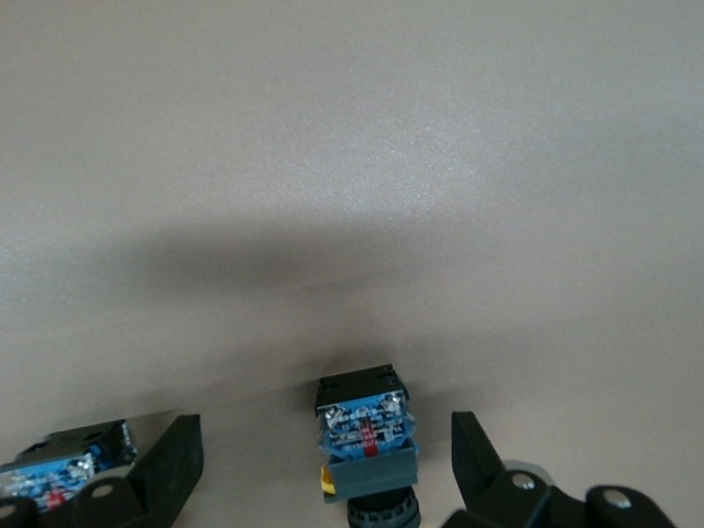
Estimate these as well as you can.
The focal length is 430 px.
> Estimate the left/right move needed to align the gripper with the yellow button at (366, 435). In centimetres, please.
1.5 centimetres right
